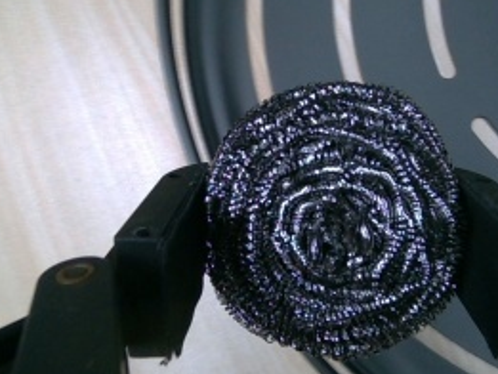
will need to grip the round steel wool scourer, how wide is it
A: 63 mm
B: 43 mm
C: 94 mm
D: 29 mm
B
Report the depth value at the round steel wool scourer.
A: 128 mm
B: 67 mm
B
